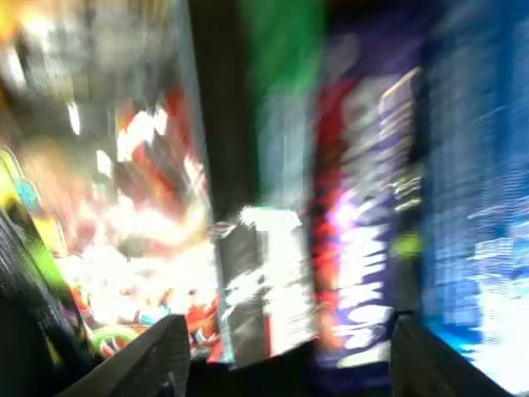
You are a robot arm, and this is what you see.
Which is horizontally closer to the left edge of the image, the purple packet at <362, 257> or the blue packet at <499, 221>?
Answer:
the purple packet
If this photo were printed on thin paper, held up to a light and viewed from the back, on which side would the blue packet at <499, 221> be: right or left?
Answer:
left
